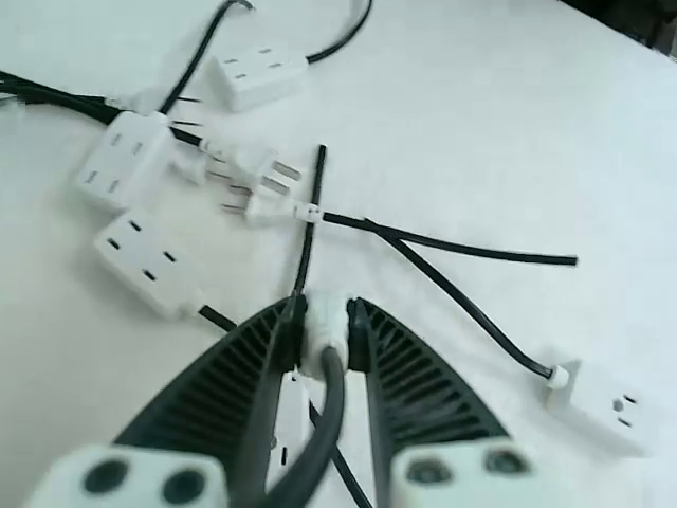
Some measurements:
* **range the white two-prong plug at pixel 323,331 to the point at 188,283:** 13 centimetres
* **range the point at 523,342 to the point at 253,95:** 21 centimetres
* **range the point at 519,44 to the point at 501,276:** 20 centimetres
